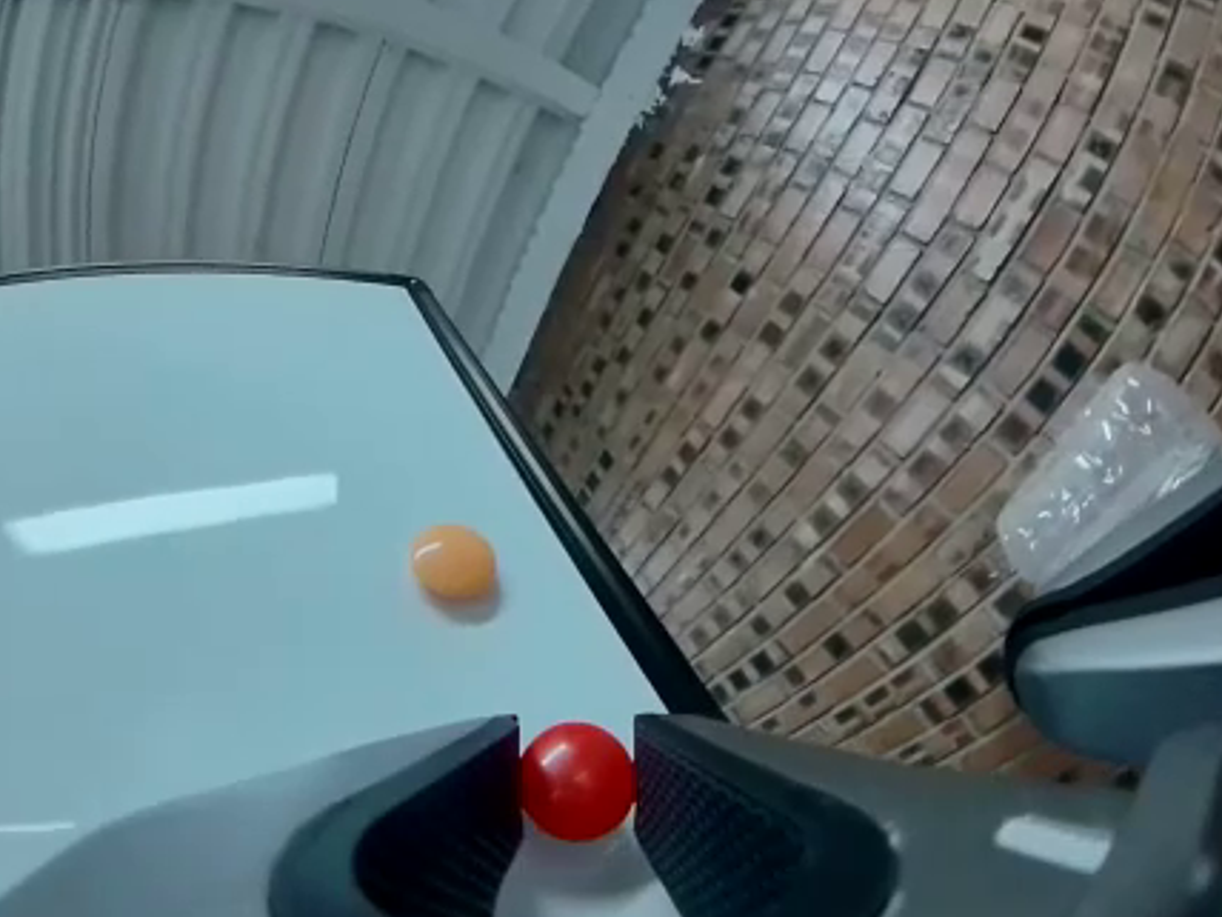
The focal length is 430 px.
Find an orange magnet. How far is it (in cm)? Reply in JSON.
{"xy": [458, 564], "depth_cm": 14.2}
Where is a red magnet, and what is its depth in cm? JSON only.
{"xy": [578, 792], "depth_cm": 9.6}
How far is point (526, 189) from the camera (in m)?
1.31
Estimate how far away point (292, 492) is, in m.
0.14
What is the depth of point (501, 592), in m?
0.15
